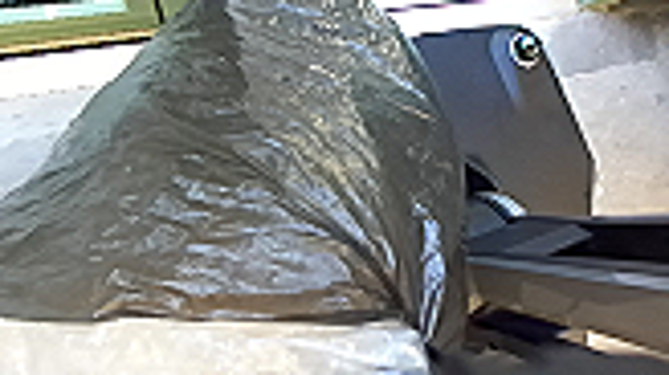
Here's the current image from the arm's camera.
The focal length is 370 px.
Work out whether the spot at (475, 59) or the spot at (658, 22) is the more distant one. Answer in a sentence. -> Between the spot at (658, 22) and the spot at (475, 59), the one that lies farther from the camera is the spot at (658, 22).
Is distance camera to the spot at (654, 332) smaller than 0.09 m? -> No.
What's the depth of the spot at (630, 91) in this frame? Answer in a sentence. -> Along the camera's viewing axis, the spot at (630, 91) is 1.044 m out.
Next, the distance between the spot at (658, 22) and the spot at (50, 79). Answer in a sentence. -> Measured point to point, the spot at (658, 22) and the spot at (50, 79) are 1.534 m apart.
distance from the spot at (654, 332) to the spot at (507, 148)? Answer in a sentence. -> The distance of the spot at (654, 332) from the spot at (507, 148) is about 0.393 m.
Give me the difference in range between the spot at (50, 79) and the spot at (426, 299), the first being farther. Answer in a sentence. -> The additional distance from the camera to the spot at (50, 79), beyond the spot at (426, 299), is 0.554 m.
